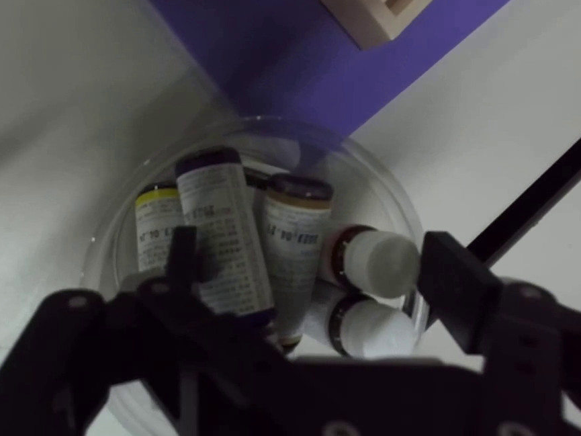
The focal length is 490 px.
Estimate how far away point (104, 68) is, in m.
0.210
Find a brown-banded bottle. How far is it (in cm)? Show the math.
Location: (296, 241)
Opposite edges: (275, 329), (302, 176)
Span in the image = √((302 − 275)² + (329 − 176)²) = 155 px
Actual span ≈ 5.4 cm
Distance = focal length × actual span / span in the image = 490 × 5.4 / 155 = 17.1 cm
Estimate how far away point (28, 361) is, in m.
0.092
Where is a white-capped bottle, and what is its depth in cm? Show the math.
Location: (383, 263)
Opposite edges: (323, 249), (418, 272)
Span in the image = √((418 − 323)² + (272 − 249)²) = 98 px
Actual span ≈ 3.3 cm
Distance = focal length × actual span / span in the image = 490 × 3.3 / 98 = 16.5 cm
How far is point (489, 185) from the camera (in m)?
0.258
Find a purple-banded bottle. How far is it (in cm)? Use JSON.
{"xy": [226, 234], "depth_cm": 16.2}
